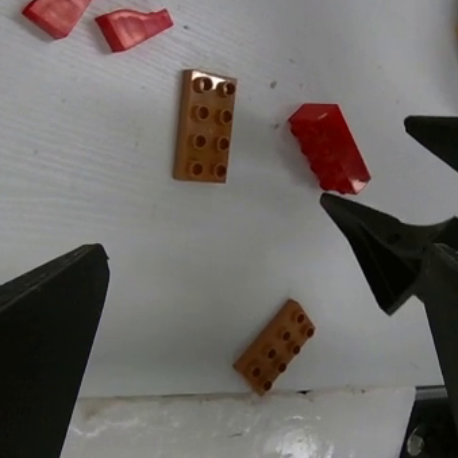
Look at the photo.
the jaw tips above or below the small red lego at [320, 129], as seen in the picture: Below
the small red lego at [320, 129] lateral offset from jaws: Right 3.2 centimetres
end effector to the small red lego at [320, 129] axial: 16.7 centimetres
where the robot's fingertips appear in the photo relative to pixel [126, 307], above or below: Above
